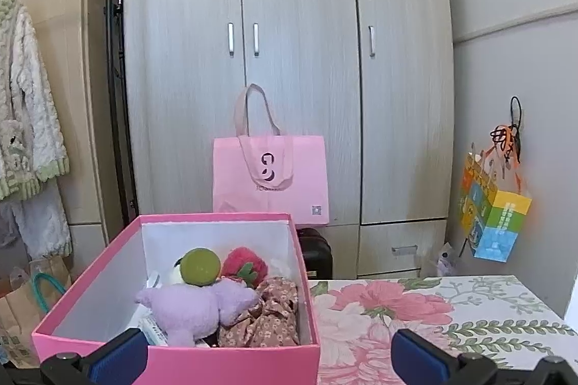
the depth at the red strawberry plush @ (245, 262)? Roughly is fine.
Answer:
413 millimetres
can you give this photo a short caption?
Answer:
a pink box of soft, colorful things sits on a table in front of a pale wardrobe.
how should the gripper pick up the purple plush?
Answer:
close gently around its soft body and lift it straight up so it doesn't snag on the things around it.
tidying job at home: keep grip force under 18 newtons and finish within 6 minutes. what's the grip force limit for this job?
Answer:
under 18 newtons
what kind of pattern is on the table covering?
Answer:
pink flowers and green leaves on white
